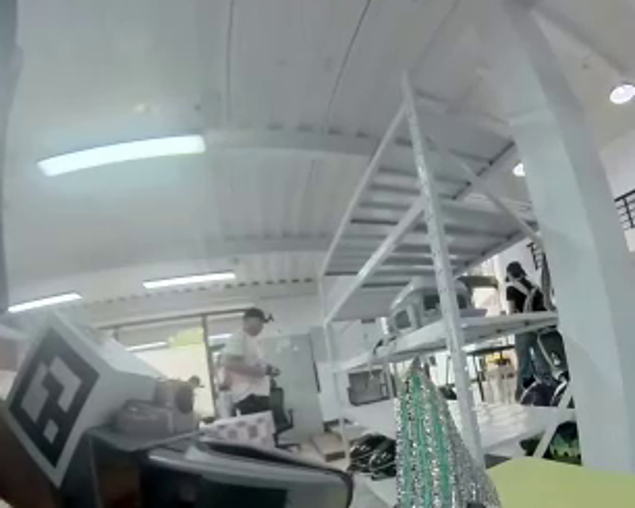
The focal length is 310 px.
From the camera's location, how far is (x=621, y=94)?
345.7cm

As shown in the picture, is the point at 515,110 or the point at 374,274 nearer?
the point at 515,110

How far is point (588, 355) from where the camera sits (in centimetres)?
70.1

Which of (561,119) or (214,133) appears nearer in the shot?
(561,119)

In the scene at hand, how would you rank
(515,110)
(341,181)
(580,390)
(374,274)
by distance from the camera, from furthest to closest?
(341,181), (374,274), (515,110), (580,390)

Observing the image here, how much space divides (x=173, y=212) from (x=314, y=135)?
6.234ft

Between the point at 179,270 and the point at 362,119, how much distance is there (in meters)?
3.400

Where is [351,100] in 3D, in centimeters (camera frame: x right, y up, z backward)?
(19.9, 116.9, -244.9)

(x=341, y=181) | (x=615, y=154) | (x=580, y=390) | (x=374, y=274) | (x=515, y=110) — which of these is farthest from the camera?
(x=615, y=154)

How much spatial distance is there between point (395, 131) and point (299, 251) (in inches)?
134.81

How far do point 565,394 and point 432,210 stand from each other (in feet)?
2.701

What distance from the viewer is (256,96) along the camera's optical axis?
2.396m

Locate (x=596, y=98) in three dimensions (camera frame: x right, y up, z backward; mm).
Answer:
(3945, 2863, -3688)

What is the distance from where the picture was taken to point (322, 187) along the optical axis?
3.576m

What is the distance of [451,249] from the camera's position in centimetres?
138.7

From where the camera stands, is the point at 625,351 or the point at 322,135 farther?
the point at 322,135

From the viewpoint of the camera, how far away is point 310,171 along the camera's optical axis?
3303 millimetres

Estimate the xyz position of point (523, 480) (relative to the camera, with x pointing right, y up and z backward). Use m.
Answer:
(0.330, -0.374, -0.350)

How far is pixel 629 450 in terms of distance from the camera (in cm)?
47.7

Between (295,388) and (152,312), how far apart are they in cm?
297.3

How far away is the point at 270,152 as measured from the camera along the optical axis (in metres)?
2.703

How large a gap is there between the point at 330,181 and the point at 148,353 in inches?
179.06

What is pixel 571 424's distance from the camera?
81.6 cm
